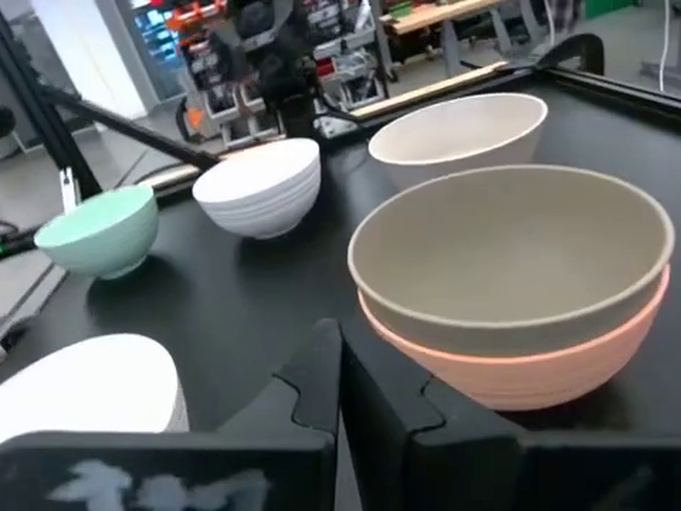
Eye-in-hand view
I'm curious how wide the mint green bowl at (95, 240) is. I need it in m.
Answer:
0.125
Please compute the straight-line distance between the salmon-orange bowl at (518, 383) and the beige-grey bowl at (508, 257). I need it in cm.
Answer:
11.7
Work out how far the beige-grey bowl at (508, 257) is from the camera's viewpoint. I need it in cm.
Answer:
29.3
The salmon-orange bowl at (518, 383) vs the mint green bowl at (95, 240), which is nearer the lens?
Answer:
salmon-orange bowl
